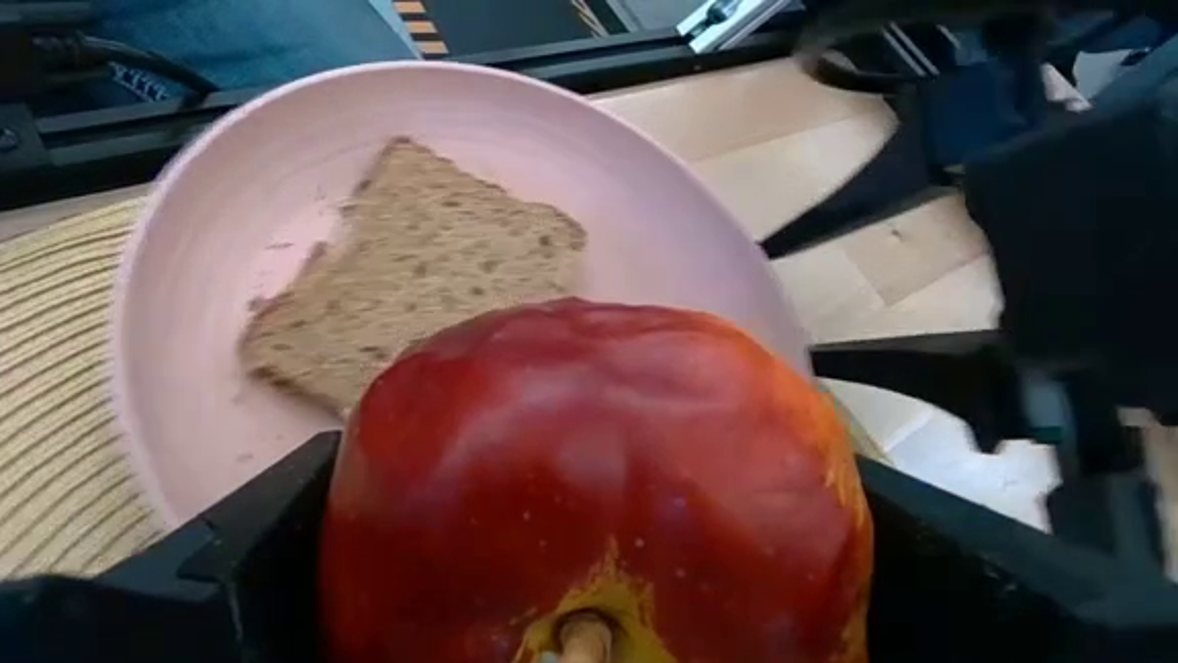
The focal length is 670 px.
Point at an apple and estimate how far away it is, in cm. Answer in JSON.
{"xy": [596, 520], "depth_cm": 7.0}
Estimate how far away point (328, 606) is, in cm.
7.8
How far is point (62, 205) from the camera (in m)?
0.20
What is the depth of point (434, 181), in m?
0.21
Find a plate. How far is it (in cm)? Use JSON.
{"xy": [240, 432], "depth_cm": 16.4}
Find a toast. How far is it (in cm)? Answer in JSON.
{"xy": [412, 269], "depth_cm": 20.1}
